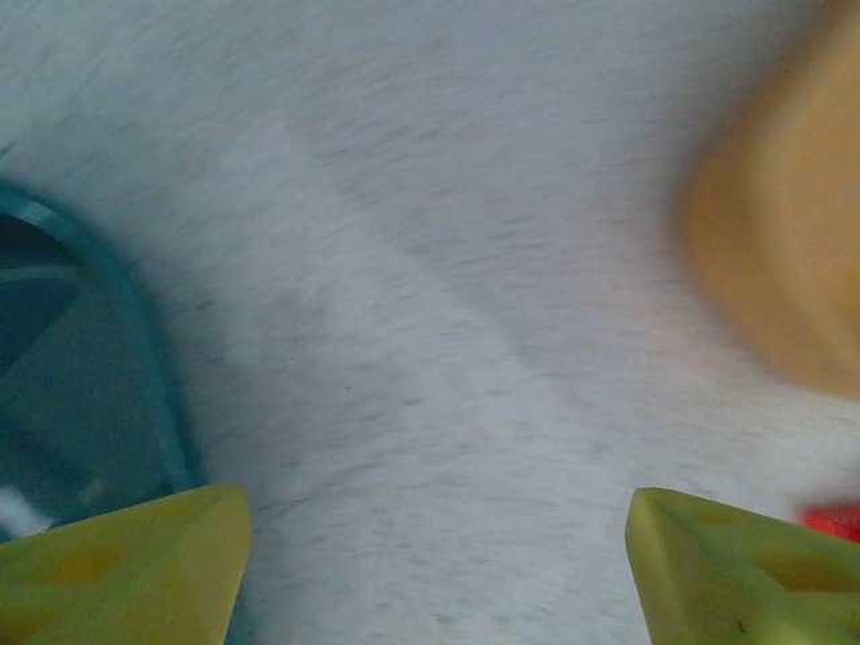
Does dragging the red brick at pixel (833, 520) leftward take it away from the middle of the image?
no
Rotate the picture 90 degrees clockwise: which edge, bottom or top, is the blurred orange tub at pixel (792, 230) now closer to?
bottom
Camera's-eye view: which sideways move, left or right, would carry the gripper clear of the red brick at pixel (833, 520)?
left
